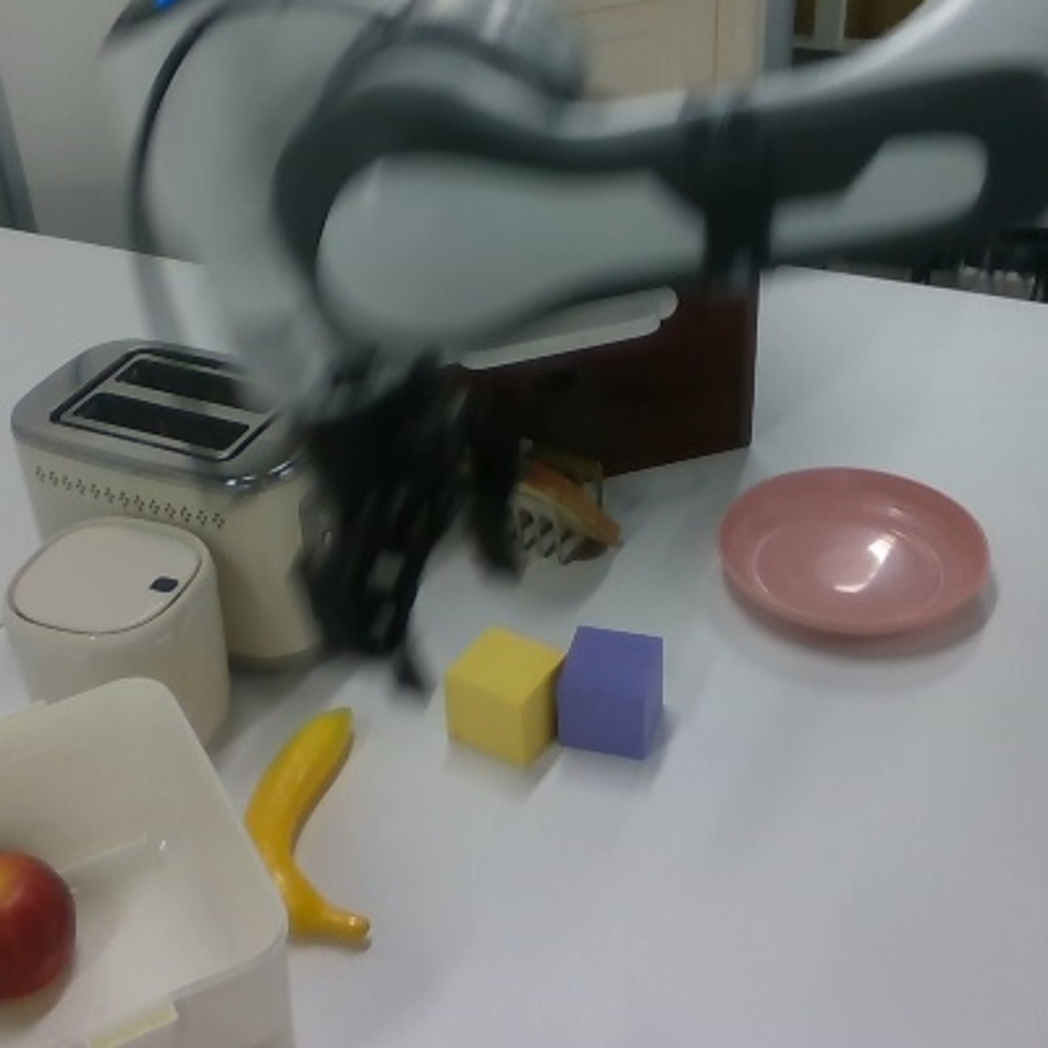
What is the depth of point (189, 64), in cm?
57.9
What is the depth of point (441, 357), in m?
0.55
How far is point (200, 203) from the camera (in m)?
0.61
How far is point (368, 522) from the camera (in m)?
0.70
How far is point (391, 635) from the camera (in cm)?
71.8
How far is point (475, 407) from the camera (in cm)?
75.8
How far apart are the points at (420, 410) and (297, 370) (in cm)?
6.3
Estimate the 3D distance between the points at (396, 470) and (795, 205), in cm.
23.7
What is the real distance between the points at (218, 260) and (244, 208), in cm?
3.2
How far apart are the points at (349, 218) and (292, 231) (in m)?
0.03
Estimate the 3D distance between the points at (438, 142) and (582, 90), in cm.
11.4
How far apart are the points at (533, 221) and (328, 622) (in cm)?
25.7
